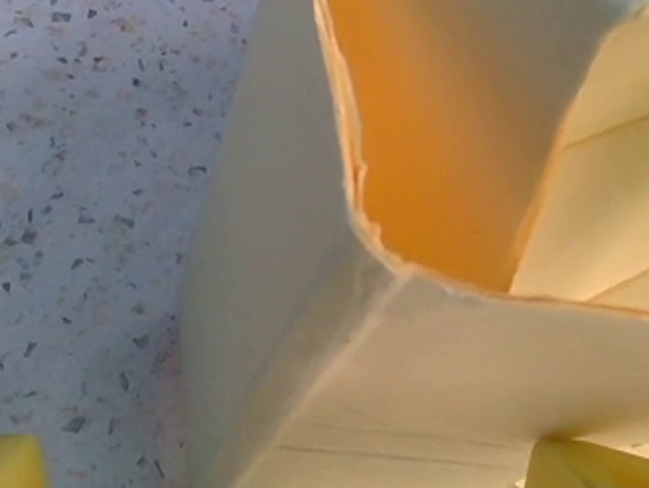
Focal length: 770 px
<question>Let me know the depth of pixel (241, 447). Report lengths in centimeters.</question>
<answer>It's roughly 9.5cm from the lens.</answer>
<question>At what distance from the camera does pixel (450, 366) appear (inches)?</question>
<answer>Close to 2.9in.</answer>
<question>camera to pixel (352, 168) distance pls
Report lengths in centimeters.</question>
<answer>The depth is 6.2cm.</answer>
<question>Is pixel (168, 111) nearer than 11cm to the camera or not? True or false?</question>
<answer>false</answer>
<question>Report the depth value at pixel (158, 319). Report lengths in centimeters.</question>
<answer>Approximately 16.5cm.</answer>
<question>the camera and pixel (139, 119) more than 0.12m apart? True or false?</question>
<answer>true</answer>
